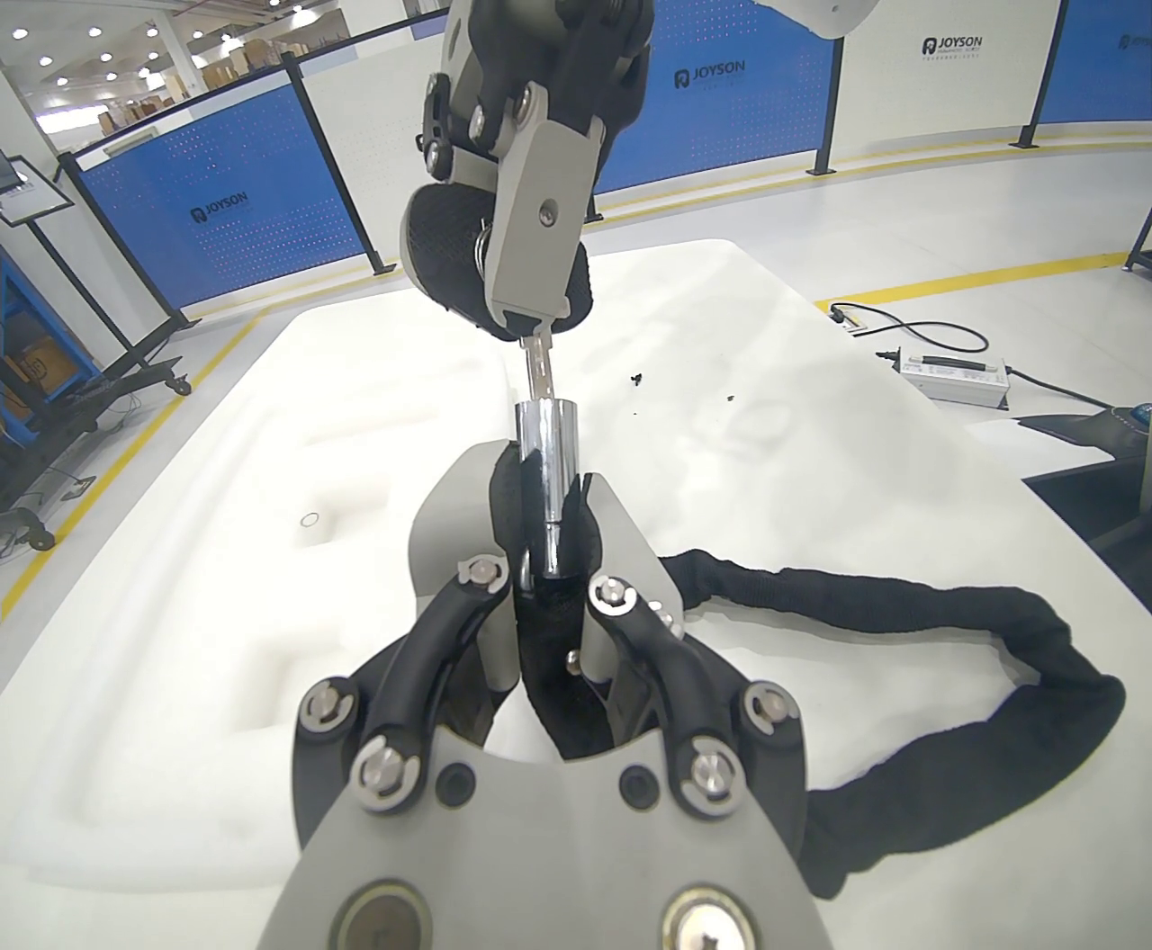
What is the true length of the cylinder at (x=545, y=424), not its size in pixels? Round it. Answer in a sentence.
I make the cylinder at (x=545, y=424) about 5 centimeters.
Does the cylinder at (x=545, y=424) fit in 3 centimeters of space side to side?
yes
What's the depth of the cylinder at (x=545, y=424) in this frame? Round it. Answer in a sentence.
It's roughly 12 centimeters from the lens.
